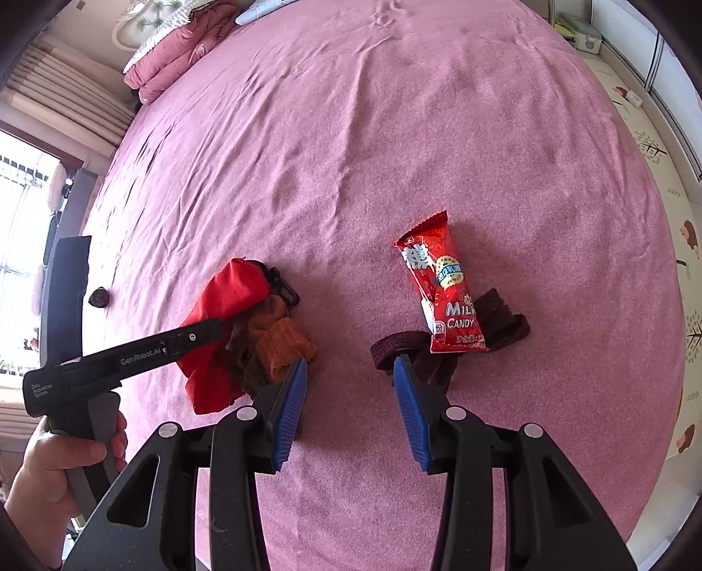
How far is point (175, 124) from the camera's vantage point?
0.528 meters

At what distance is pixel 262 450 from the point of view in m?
0.068

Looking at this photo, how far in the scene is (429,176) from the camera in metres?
0.216

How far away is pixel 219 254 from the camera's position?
302 mm

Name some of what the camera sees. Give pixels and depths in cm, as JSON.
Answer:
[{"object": "dark maroon cloth strip", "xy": [425, 363], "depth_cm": 16.5}, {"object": "red candy wrapper", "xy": [441, 294], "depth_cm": 16.6}]

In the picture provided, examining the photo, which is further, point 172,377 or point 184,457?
point 172,377

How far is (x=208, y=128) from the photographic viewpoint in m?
0.409

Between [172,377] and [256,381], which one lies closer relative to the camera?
[256,381]

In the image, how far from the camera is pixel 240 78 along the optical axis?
43.1 cm

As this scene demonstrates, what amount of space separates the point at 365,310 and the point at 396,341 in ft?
0.165

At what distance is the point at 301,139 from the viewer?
286mm

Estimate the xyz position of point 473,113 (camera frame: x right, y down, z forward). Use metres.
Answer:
(0.127, -0.185, 0.207)

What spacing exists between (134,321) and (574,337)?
0.612 metres

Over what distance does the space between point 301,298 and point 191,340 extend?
0.343 feet

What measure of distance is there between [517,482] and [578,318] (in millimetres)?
162

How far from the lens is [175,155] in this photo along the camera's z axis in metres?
0.450

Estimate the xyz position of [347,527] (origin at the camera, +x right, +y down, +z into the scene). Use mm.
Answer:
(-2, 212, 178)

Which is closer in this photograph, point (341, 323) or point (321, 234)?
point (341, 323)
